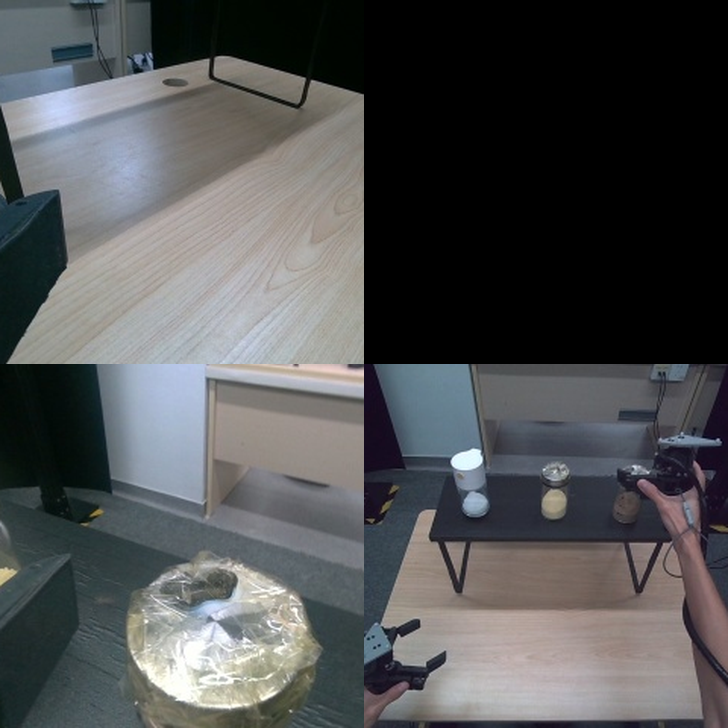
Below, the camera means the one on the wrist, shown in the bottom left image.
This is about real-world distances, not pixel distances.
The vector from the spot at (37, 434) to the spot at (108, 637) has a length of 1.16 m.
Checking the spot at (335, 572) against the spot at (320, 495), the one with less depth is the spot at (335, 572).
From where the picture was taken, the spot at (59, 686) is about 0.46 m away.
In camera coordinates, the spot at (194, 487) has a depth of 1.80 m.
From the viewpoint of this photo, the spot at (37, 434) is 1.39 m away.
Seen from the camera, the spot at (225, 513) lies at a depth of 1.88 m.
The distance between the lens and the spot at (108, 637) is 0.53 m.
